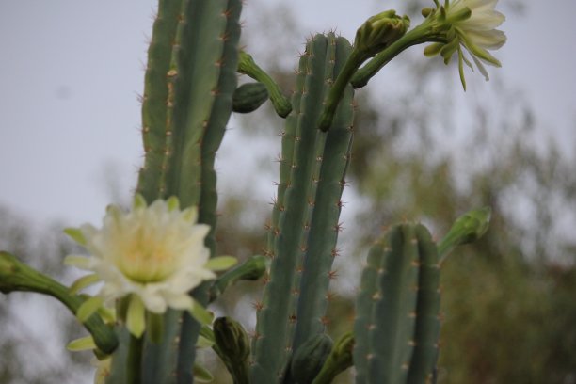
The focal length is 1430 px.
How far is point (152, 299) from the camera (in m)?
1.413
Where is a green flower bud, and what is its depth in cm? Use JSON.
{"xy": [465, 230], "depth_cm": 173.8}
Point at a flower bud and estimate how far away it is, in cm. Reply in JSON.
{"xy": [380, 32], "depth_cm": 175.5}
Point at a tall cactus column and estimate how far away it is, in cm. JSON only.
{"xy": [302, 203], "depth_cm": 181.5}
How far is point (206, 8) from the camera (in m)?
1.734
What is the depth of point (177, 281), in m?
1.426
